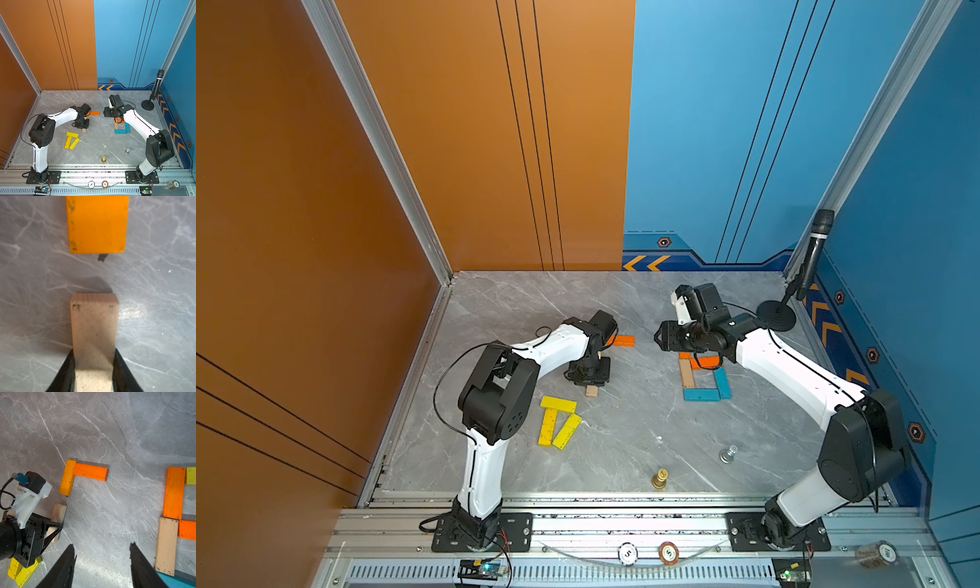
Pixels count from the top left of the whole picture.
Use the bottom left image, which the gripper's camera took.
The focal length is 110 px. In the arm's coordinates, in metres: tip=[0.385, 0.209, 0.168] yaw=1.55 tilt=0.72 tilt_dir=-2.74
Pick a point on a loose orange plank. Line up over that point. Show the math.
Loose orange plank: pixel (91, 471)
Spot straight below the gripper: (127, 526)
Offset right in the image: about -0.083 m
Offset up in the image: about 0.118 m
Image right, in the arm's axes = (cos(yaw), sin(yaw)) = (cos(1.55), sin(1.55)) = (0.021, 1.000)
Image up, in the arm's axes = (-sin(yaw), cos(yaw)) = (-1.000, 0.021)
Move = offset right * image right + offset up * image up = -0.083 * (0.021, 1.000) + 0.118 * (-1.000, 0.021) = (-0.120, -0.081) m
New position = tip + move = (0.385, 0.209) + (-0.120, -0.081) = (0.265, 0.128) m
Distance to move = sqrt((-0.120)^2 + (-0.081)^2) = 0.145 m
Lined up before moving (within 0.02 m)? 0.145 >= 0.02, so no
